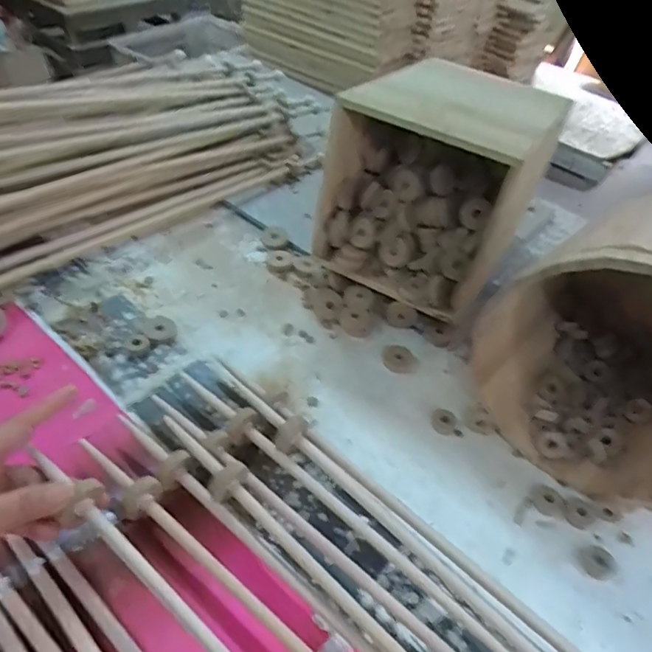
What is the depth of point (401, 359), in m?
0.60
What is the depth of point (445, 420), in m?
0.54
